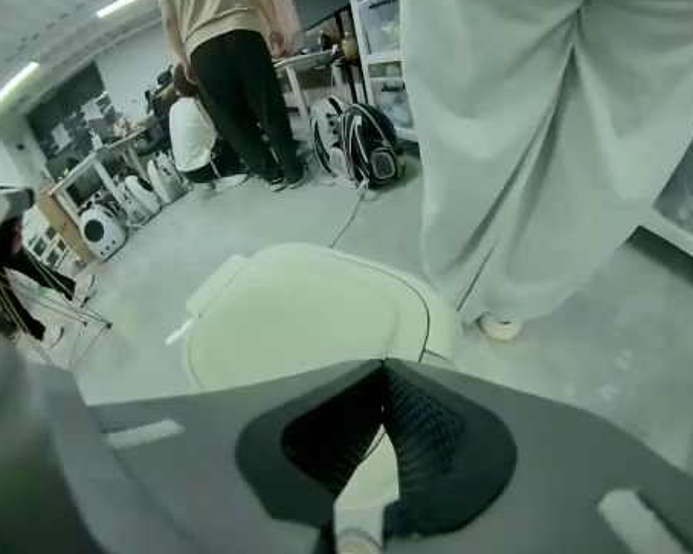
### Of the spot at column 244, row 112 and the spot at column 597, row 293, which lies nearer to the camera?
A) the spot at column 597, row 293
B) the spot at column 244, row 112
A

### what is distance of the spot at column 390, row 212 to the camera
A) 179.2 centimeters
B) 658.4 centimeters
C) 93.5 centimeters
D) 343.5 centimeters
C

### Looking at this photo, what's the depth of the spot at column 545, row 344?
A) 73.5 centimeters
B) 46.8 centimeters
B

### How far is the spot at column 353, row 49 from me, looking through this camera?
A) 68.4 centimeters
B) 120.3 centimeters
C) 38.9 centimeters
B

